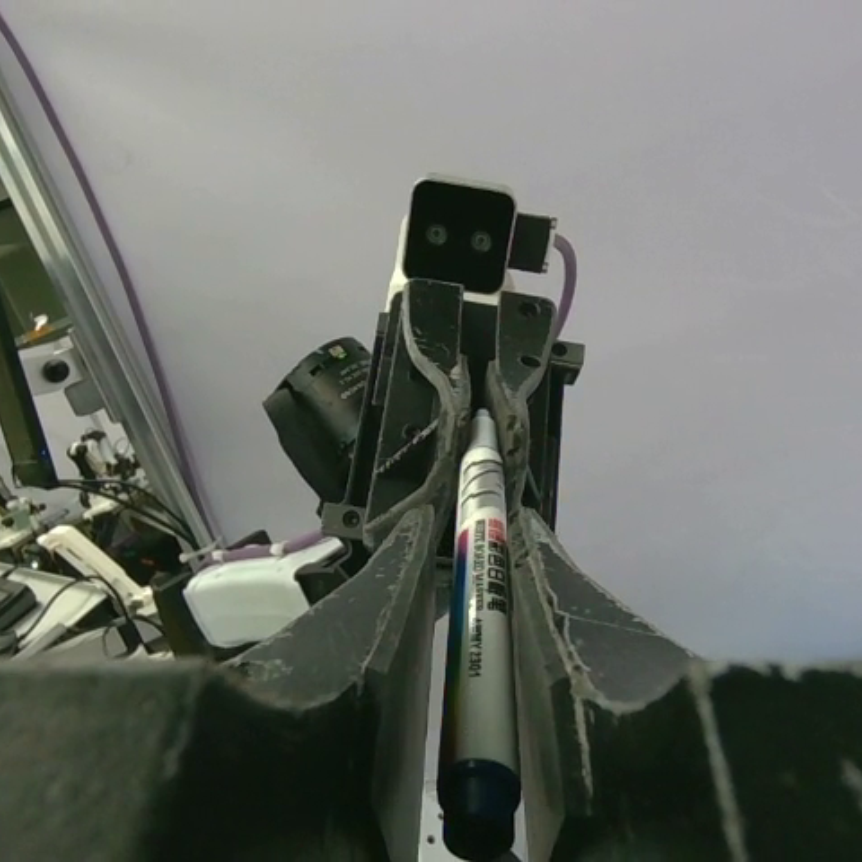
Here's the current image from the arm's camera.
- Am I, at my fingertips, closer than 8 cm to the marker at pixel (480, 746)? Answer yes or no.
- Yes
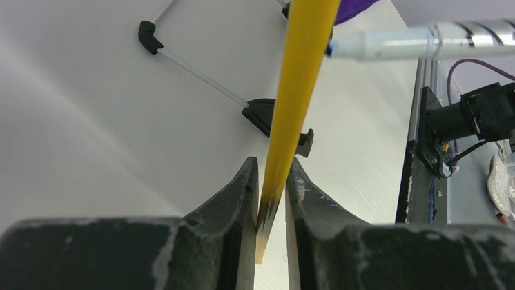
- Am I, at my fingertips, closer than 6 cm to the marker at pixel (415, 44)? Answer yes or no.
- No
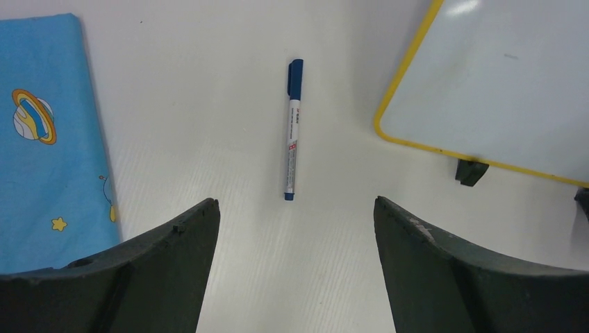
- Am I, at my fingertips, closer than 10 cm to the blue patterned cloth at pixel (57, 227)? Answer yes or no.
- No
